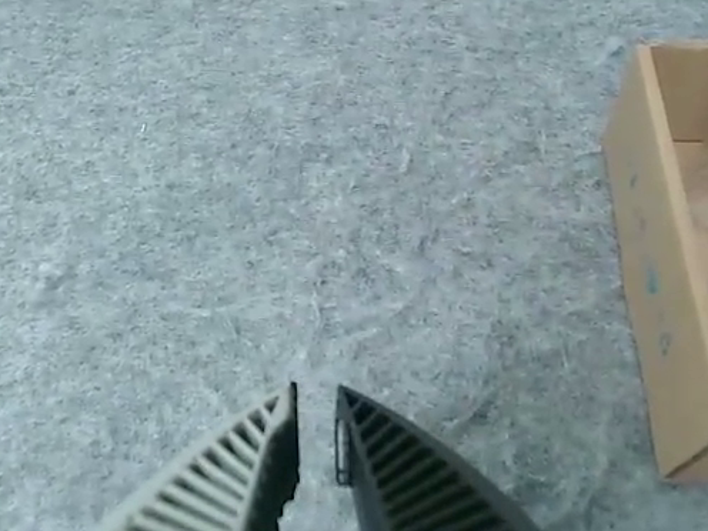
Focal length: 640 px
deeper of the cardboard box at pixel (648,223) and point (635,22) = point (635,22)
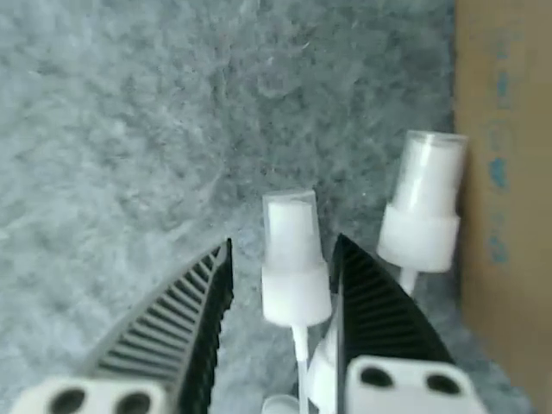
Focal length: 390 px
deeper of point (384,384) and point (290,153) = point (290,153)
